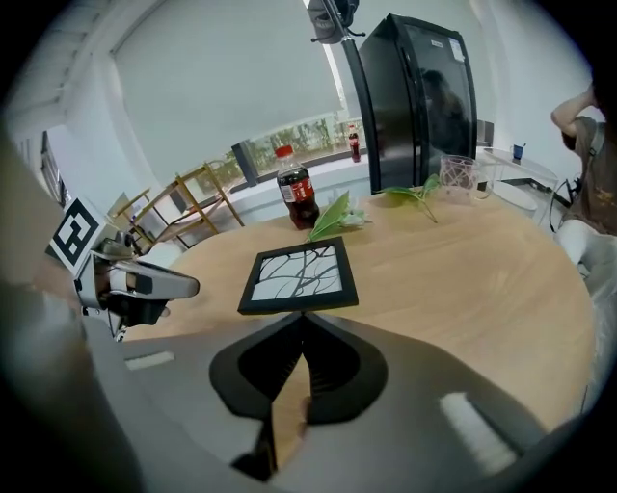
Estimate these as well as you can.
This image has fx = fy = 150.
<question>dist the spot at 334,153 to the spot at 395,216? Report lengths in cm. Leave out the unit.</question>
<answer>98.5</answer>
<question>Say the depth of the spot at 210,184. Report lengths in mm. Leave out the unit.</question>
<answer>1164</answer>
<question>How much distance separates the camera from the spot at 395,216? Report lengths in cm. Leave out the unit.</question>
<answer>24.0</answer>
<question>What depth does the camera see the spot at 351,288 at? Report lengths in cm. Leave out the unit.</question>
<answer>15.3</answer>
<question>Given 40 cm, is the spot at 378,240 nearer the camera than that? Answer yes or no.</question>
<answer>Yes</answer>
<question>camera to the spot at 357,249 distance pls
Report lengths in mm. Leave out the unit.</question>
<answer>209</answer>
